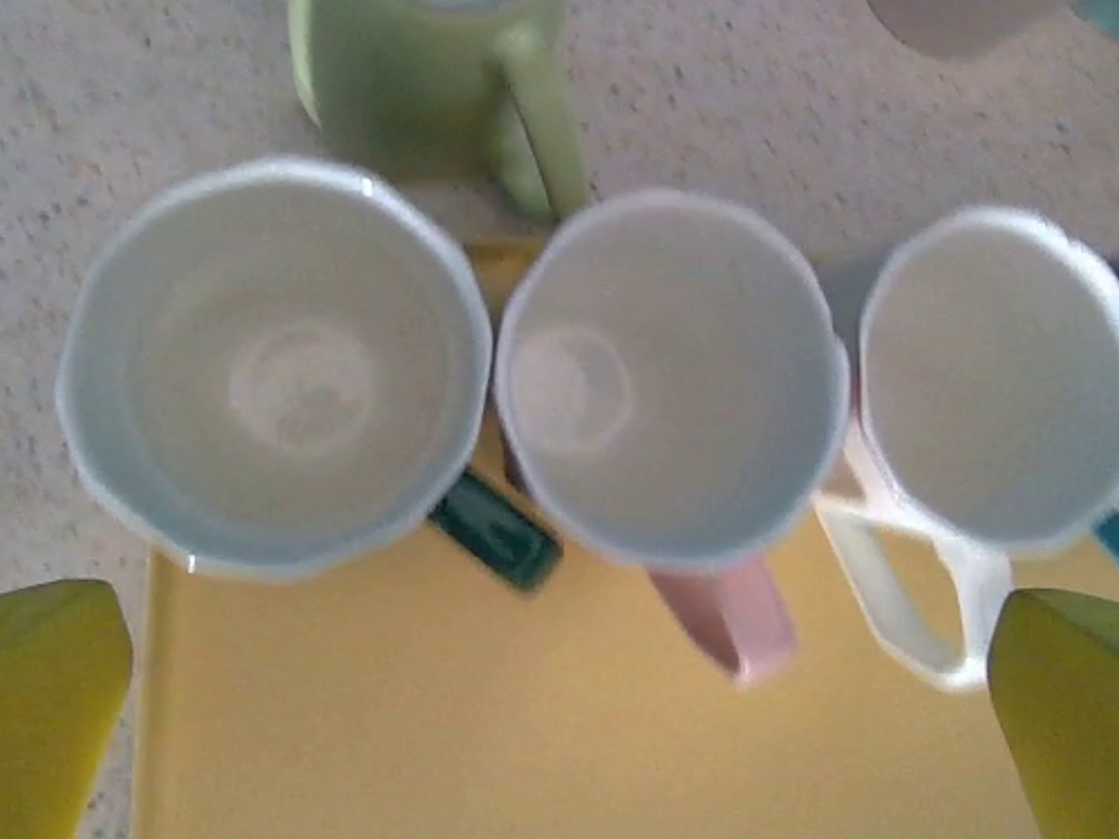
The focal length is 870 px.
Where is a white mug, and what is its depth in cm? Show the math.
Pixel: (994, 444)
Edges: (851, 583), (1094, 254)
Size in pixels = sqrt((1094 - 851)**2 + (583 - 254)**2) = 409 px
True size ~ 11.5 cm
Distance from the camera = focal length * true size / size in pixels = 870 * 11.5 / 409 = 24.5 cm
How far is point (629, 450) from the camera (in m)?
0.272
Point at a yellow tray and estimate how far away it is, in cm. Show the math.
Pixel: (392, 701)
Edges: (144, 684), (918, 684)
Size in pixels = 918 - 144 = 774 px
True size ~ 26.1 cm
Distance from the camera = focal length * true size / size in pixels = 870 * 26.1 / 774 = 29.3 cm
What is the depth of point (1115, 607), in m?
0.084
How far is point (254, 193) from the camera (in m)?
0.180
